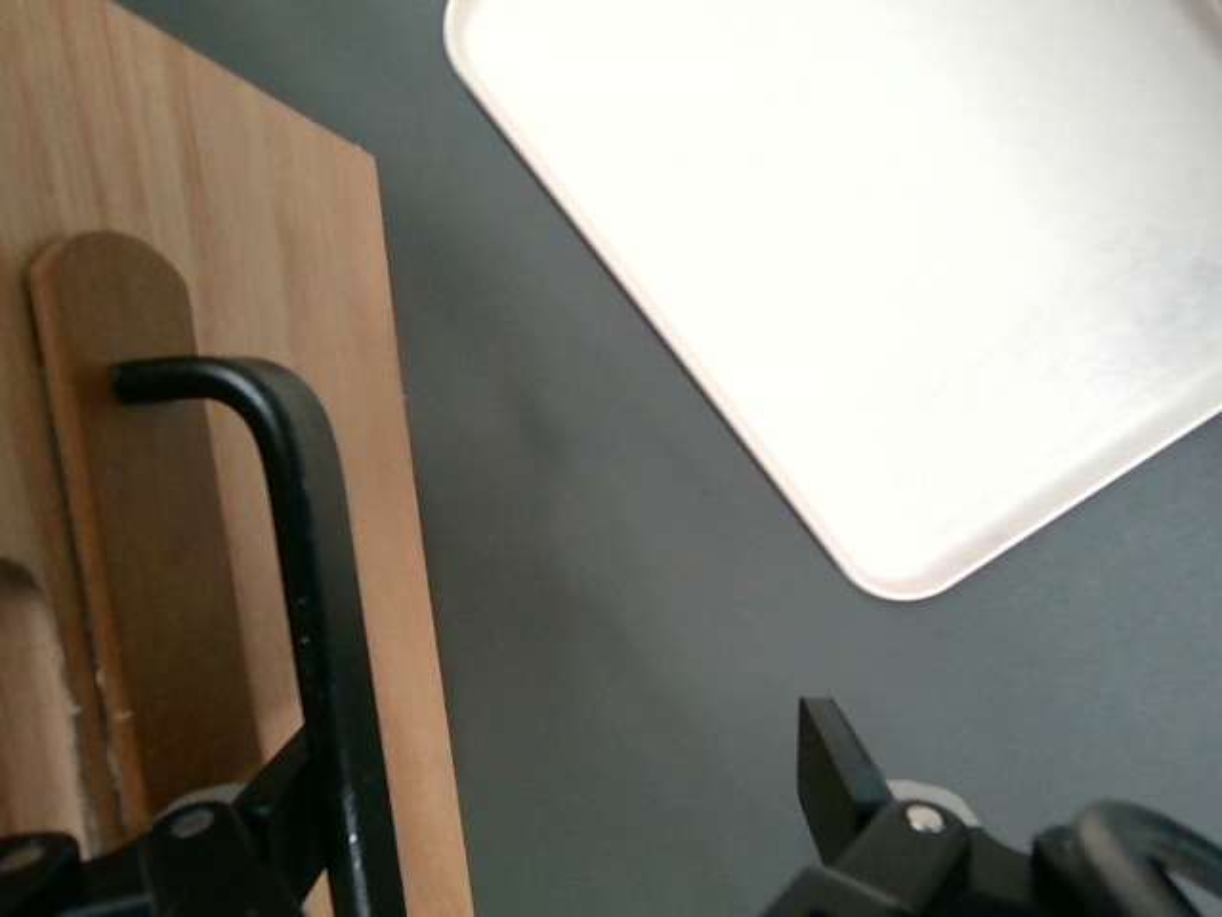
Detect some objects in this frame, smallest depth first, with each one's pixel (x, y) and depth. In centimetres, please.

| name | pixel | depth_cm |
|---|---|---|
| wooden box with handle | [155, 203] | 15.4 |
| white tray | [949, 272] | 34.6 |

